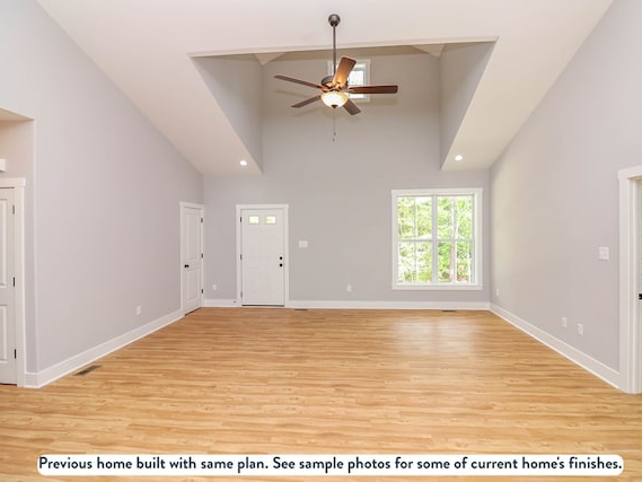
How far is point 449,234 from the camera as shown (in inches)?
254

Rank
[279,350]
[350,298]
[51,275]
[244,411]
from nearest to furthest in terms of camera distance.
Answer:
[244,411], [51,275], [279,350], [350,298]

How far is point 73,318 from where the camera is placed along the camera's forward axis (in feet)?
12.0

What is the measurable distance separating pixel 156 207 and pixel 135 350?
2.16m

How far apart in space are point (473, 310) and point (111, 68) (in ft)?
22.1

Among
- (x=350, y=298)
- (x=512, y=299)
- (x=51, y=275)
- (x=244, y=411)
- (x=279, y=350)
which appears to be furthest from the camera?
(x=350, y=298)

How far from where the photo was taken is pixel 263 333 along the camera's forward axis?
4939 mm

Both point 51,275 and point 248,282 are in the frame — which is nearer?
point 51,275

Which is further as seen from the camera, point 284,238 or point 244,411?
point 284,238

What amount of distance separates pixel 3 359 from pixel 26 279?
843mm

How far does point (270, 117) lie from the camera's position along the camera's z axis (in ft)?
21.8

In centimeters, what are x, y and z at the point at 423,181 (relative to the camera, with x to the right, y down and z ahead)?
(202, -117, 634)

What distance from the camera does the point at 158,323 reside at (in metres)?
5.22

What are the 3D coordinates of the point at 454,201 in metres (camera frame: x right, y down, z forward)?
(2.66, -0.79, 6.43)

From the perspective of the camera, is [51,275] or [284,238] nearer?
[51,275]

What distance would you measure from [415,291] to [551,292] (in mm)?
2511

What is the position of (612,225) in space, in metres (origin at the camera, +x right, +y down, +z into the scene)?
(2.80, -0.15, 3.06)

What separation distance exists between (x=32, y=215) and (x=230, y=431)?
2.81m

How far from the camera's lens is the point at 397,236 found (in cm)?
643

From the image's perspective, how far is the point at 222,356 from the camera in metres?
4.02

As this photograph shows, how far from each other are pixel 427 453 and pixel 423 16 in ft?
13.1

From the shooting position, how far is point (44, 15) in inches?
132

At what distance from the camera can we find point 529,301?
4.68 m
